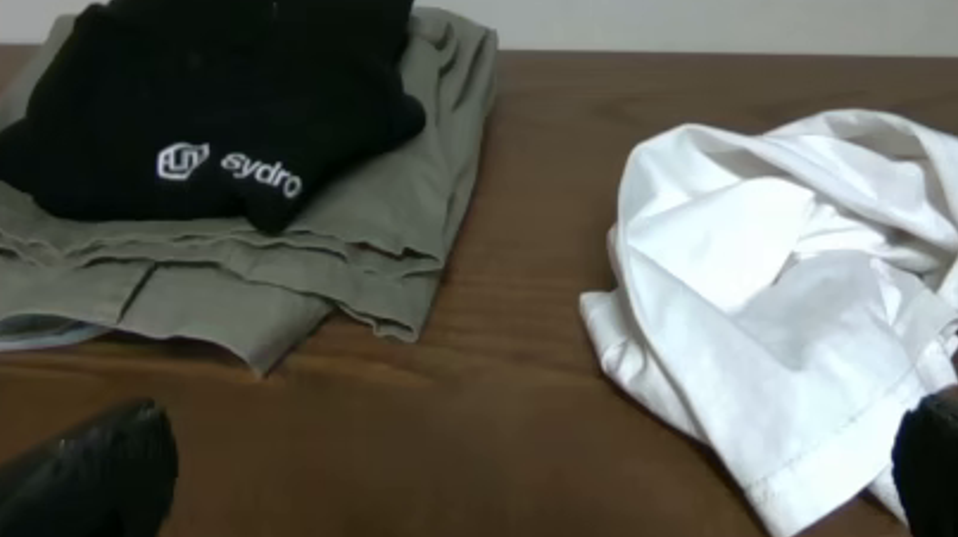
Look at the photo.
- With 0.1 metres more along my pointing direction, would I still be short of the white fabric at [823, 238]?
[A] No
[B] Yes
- [B]
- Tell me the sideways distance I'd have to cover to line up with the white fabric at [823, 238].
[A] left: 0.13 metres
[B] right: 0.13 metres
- [B]
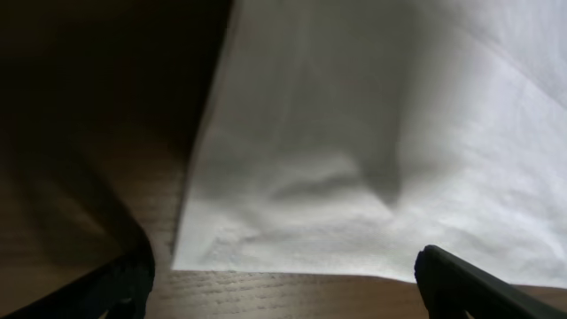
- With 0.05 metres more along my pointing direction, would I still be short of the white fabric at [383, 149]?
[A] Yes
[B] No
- [B]
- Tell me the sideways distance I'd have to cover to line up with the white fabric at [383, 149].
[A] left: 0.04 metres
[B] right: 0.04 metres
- [B]
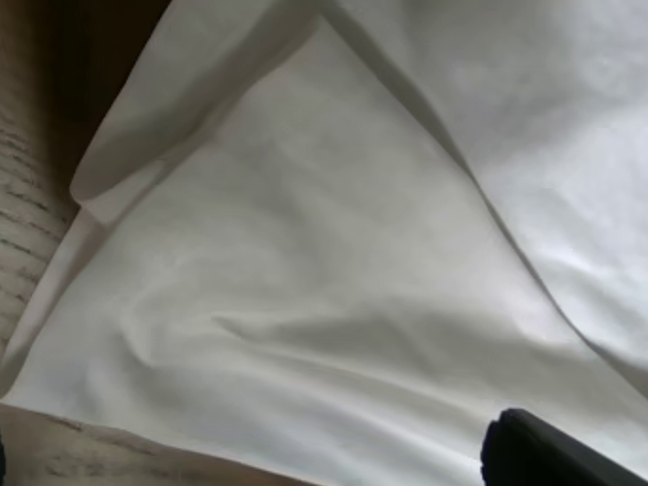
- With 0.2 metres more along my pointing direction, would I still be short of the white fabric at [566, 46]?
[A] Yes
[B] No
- [B]
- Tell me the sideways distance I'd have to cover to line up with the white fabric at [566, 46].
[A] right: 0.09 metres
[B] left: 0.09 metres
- [A]
